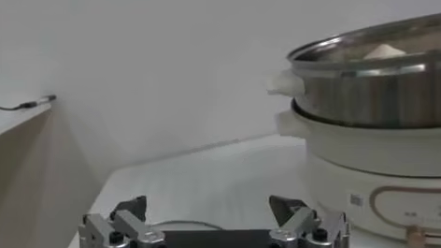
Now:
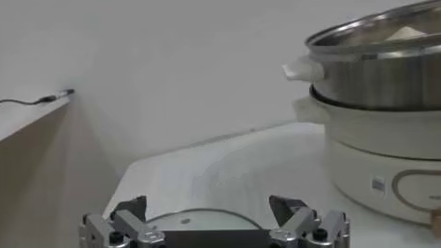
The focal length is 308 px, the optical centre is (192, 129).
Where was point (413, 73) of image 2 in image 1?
[390, 91]
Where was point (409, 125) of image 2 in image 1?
[386, 142]
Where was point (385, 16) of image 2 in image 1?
[364, 33]
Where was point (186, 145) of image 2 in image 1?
[169, 155]
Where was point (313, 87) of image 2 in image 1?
[294, 101]
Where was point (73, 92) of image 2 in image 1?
[55, 98]
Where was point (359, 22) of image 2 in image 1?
[339, 38]
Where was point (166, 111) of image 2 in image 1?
[150, 120]
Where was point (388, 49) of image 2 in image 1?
[366, 66]
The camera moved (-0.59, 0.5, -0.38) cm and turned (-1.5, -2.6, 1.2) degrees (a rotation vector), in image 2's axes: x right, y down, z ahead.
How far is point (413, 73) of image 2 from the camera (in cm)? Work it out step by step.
Match in image 1: (390, 91)
Lens distortion: small
With the camera's turn undone = (390, 91) rotated by (1.5, 2.6, -1.2) degrees = (410, 77)
Shift in y = 77 − 73 = 4 px, too small to triangulate
Depth by eye ≈ 28.7 cm
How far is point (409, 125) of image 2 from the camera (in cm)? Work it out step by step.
Match in image 1: (386, 142)
Lens distortion: small
With the camera's turn undone = (386, 142) rotated by (1.5, 2.6, -1.2) degrees = (406, 130)
Shift in y = 130 − 125 = 5 px, too small to triangulate
Depth by eye ≈ 30.9 cm
